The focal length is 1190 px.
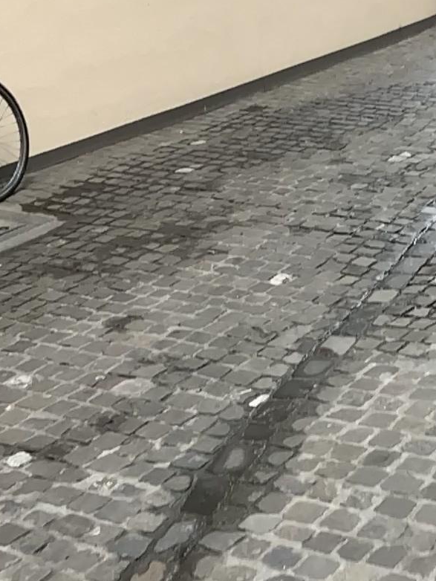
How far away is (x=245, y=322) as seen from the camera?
14.1 feet

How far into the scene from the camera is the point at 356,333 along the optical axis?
13.3 ft

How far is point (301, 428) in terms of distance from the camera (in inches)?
136

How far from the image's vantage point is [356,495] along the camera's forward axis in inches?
120

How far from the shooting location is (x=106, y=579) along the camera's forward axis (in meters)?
2.87

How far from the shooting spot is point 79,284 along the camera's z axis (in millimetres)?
4941

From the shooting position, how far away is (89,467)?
3.43 m
